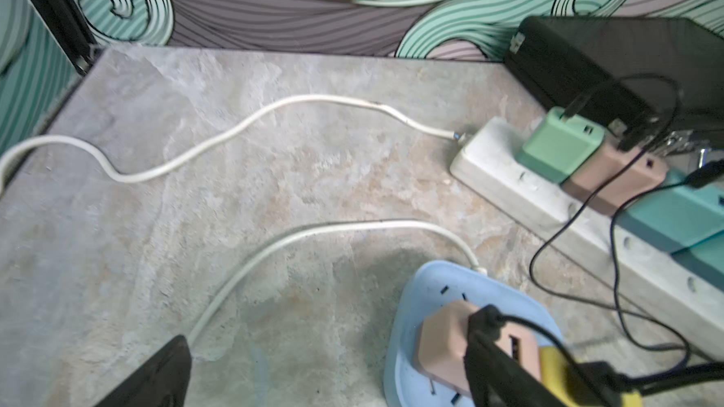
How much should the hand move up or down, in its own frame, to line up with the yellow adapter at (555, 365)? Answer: 28 mm down
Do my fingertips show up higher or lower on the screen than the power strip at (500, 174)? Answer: lower
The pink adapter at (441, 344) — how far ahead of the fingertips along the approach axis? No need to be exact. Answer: 17 mm
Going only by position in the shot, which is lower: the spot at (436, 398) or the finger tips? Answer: the spot at (436, 398)
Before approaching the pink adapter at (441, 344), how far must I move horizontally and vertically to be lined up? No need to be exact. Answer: 50 mm to the right, 25 mm down
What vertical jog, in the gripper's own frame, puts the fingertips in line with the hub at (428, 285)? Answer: 50 mm down
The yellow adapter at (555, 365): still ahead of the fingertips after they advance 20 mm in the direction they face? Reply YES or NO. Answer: NO
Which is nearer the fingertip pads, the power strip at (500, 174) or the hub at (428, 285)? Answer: the hub
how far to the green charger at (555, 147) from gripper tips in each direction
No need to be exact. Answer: 186 mm to the right, 14 mm up, 150 mm forward
